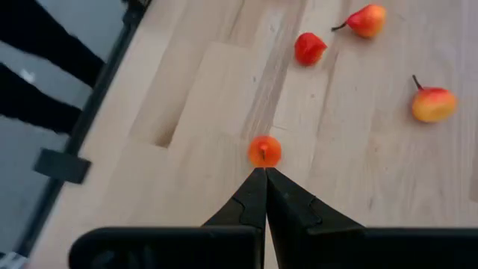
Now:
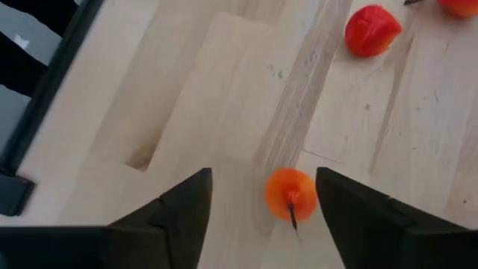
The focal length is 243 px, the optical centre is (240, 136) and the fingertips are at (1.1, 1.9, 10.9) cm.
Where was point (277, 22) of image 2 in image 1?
[251, 45]
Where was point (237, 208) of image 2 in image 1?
[231, 167]
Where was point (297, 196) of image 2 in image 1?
[267, 148]
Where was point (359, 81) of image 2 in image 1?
[306, 80]
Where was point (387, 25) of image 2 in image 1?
[317, 45]
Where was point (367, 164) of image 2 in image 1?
[314, 131]
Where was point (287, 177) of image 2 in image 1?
[261, 139]
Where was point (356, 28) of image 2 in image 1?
[299, 48]
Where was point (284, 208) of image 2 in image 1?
[259, 158]
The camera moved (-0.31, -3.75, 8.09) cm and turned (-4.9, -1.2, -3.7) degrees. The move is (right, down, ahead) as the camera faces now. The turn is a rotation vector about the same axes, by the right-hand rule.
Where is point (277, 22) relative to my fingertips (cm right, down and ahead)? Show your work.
Match in image 1: (251, 45)
Lens distortion: small
Corrected for the turn = (251, 45) rotated by (4.9, 1.2, 3.7) degrees = (263, 21)
Disparity in x = 263 − 277 = -14 px
Pixels from centre = 263 − 240 = 23 px
Depth = (focal length × move right − pixels from centre × move ahead) ÷ disparity = (243 × (-0.31) − 23 × 8.09) ÷ (-14) = (-75.33 − 186.07) ÷ (-14) = -261.4 ÷ (-14) = 18.7 cm
Right of the camera = (x − centre x) × depth ÷ focal length = (277 − 240) × 18.7 ÷ 243 = 2.8 cm
Down from the camera = (y − centre y) × depth ÷ focal length = (22 − 136) × 18.7 ÷ 243 = -8.8 cm
From the fingertips = (right, down, depth) − fingertips = (2.8, -8.8, 18.7) − (1.1, 1.9, 10.9) = (1.7, -10.7, 7.8) cm
Between the fingers? no
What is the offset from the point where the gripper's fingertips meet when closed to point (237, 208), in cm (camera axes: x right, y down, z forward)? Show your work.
Match in image 1: (231, 167)
Lens distortion: small
Corrected for the turn = (231, 167) rotated by (4.9, 1.2, 3.7) degrees = (235, 146)
Disparity in y = 146 − 208 = -62 px
Pixels from centre = 146 − 136 = 10 px
Depth = (focal length × move down − pixels from centre × move ahead) ÷ disparity = (243 × (-3.75) − 10 × 8.09) ÷ (-62) = (-911.25 − 80.9) ÷ (-62) = -992.15 ÷ (-62) = 16.0 cm
Right of the camera = (x − centre x) × depth ÷ focal length = (237 − 240) × 16.0 ÷ 243 = -0.2 cm
Down from the camera = (y − centre y) × depth ÷ focal length = (208 − 136) × 16.0 ÷ 243 = 4.7 cm
From the fingertips = (right, down, depth) − fingertips = (-0.2, 4.7, 16.0) − (1.1, 1.9, 10.9) = (-1.3, 2.8, 5.1) cm
Between the fingers? no
